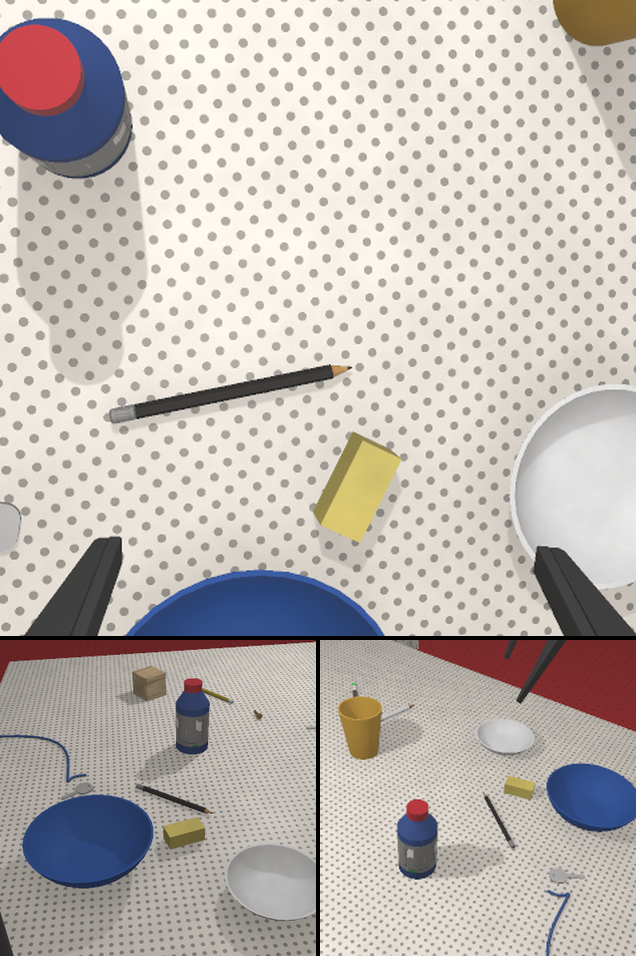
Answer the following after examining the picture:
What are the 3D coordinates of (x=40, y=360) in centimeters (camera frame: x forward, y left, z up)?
(40.0, 14.5, -2.2)

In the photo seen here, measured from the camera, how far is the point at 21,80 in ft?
0.901

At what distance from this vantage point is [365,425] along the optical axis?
43.7cm

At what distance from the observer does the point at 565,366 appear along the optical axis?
458 millimetres

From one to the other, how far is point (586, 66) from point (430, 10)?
0.097 metres

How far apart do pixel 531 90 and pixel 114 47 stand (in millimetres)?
231

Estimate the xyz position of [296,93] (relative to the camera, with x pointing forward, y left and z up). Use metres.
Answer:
(0.414, 0.012, 0.121)

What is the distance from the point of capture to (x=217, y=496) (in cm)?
42.4

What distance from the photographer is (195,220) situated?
0.409 meters

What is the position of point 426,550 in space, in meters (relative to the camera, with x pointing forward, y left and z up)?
(0.450, -0.063, -0.135)

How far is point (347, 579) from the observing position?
0.442 metres

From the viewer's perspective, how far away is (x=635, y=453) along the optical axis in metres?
0.466

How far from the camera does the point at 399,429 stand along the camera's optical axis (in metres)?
0.441

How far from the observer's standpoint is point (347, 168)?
0.423 meters
